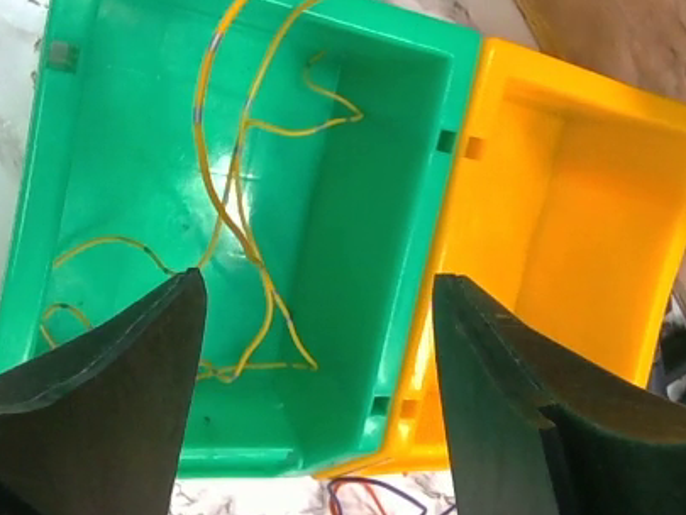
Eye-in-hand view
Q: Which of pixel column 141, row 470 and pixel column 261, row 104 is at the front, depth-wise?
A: Pixel column 141, row 470 is in front.
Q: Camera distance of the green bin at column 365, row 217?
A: Close to 23.4cm.
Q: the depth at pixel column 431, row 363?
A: It's about 22.3cm away.
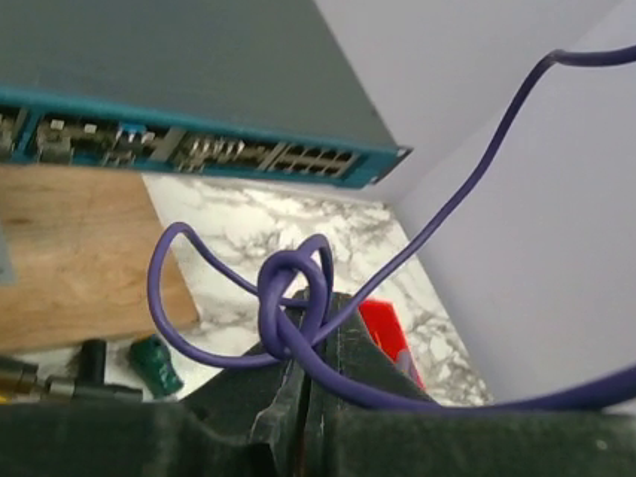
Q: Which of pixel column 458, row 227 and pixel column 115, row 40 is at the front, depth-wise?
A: Pixel column 115, row 40 is in front.
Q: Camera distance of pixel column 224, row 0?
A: Close to 36.7cm.
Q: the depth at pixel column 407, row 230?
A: It's about 106.8cm away.
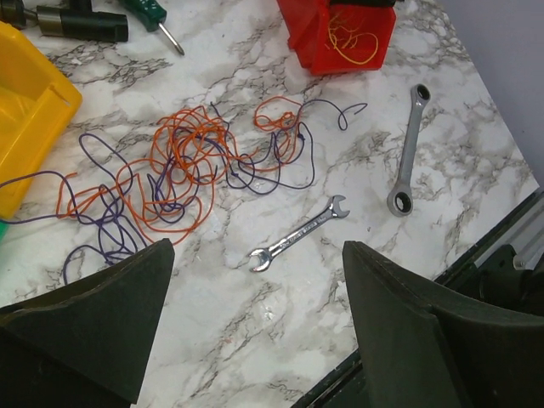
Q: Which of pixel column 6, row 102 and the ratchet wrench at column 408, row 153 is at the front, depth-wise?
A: Pixel column 6, row 102 is in front.
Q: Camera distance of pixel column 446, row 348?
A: Close to 6.4cm.
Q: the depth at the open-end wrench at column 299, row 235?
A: It's about 37.5cm away.
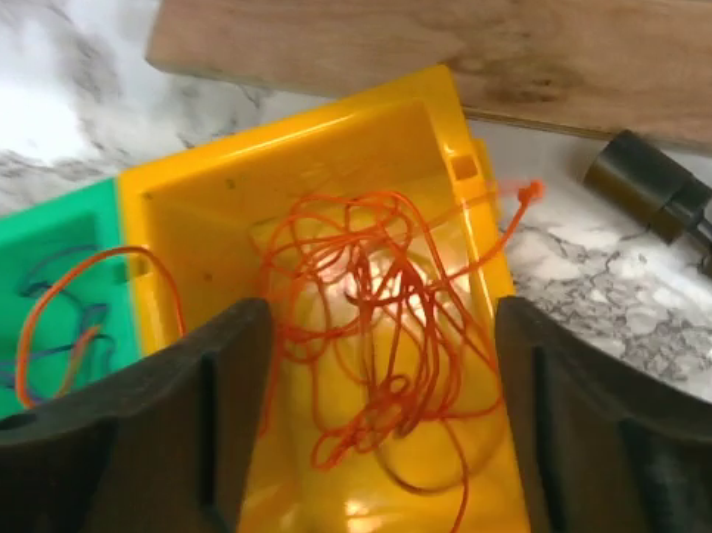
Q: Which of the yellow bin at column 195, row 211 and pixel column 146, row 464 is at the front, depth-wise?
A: Pixel column 146, row 464 is in front.
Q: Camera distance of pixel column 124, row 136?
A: Close to 30.6cm.
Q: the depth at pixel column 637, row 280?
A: It's about 22.2cm away.
